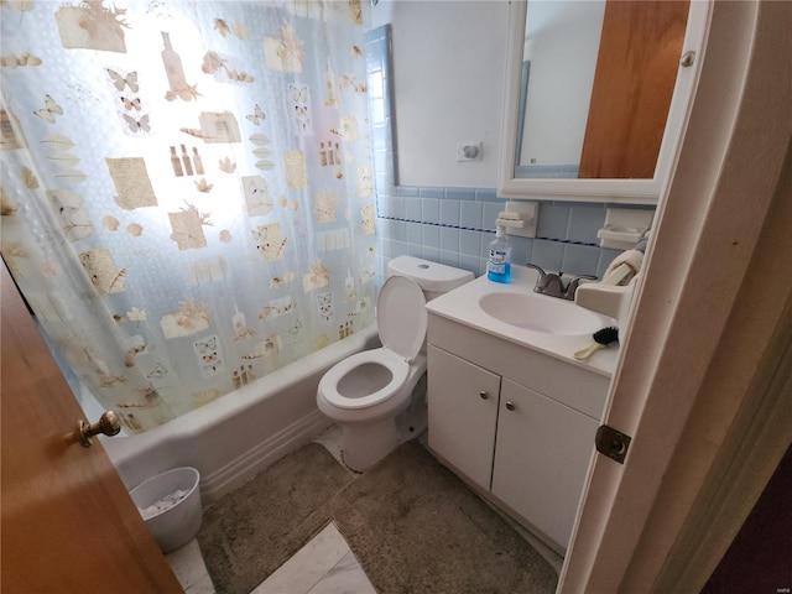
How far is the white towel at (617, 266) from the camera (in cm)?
54.9
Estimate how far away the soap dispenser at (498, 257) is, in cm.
127.1
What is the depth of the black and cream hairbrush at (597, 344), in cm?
83.4
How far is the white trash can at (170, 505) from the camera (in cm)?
117.9
